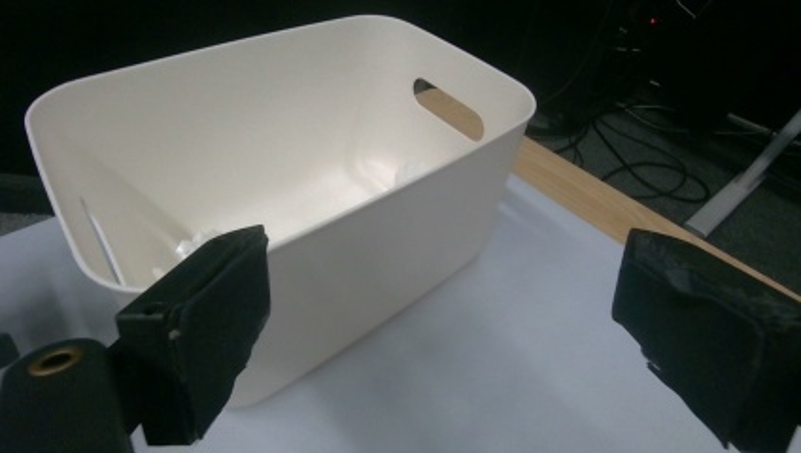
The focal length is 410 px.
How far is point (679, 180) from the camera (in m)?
1.46
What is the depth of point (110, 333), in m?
0.29
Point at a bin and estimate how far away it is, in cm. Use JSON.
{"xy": [286, 170], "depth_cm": 37.6}
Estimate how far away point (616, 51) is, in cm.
148.1
